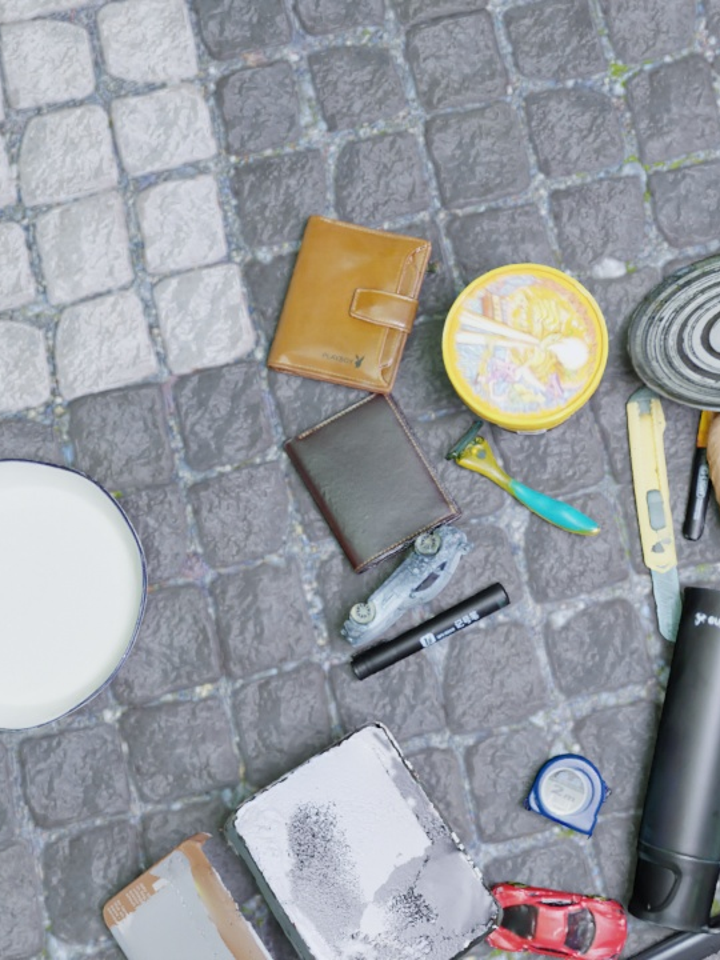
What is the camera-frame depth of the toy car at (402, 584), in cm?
93.3
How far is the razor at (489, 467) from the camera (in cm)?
95.4
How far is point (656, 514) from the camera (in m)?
0.949
